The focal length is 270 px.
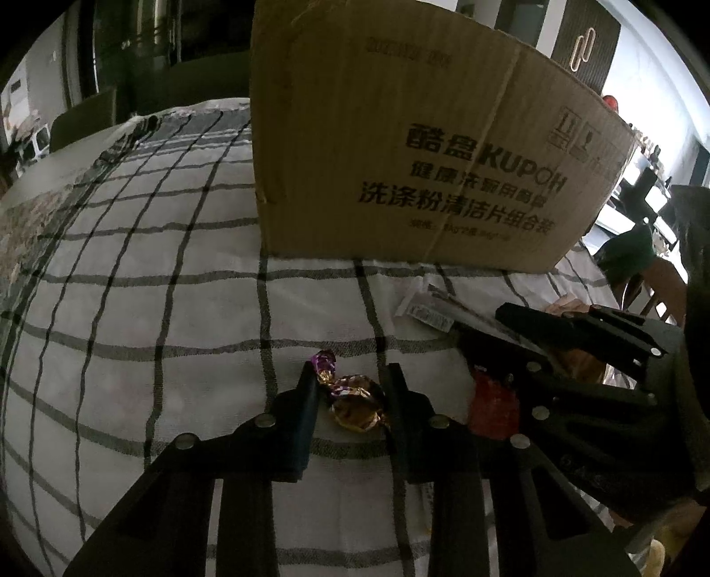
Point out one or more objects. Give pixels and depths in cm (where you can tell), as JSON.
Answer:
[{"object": "chair", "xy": [657, 289]}, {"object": "red pouch", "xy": [493, 404], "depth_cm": 11.3}, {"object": "checked tablecloth", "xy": [155, 311], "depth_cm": 13.0}, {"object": "stick snack", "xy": [426, 313], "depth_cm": 14.6}]

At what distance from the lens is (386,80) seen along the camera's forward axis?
7.7 cm

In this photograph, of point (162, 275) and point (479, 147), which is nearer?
point (479, 147)

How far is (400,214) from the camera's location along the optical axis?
13.8 cm

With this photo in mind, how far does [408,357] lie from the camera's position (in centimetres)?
13.7

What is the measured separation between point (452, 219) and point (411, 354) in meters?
0.078

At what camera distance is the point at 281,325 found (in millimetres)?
138

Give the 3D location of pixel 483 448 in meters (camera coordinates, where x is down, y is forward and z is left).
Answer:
(0.045, 0.068, -0.040)

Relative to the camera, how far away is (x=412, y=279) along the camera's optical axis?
0.550 ft

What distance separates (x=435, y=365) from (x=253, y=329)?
0.096 m

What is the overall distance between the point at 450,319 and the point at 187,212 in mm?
206

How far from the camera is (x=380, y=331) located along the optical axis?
144 millimetres

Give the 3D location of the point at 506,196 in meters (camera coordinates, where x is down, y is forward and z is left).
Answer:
(-0.058, 0.125, -0.085)

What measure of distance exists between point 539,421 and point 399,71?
134 millimetres

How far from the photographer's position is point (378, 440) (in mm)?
111

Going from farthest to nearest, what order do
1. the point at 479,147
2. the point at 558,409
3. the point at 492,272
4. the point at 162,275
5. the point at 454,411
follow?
the point at 492,272 → the point at 162,275 → the point at 454,411 → the point at 479,147 → the point at 558,409

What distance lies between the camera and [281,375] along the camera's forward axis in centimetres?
12.2

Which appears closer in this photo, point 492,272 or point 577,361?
point 577,361
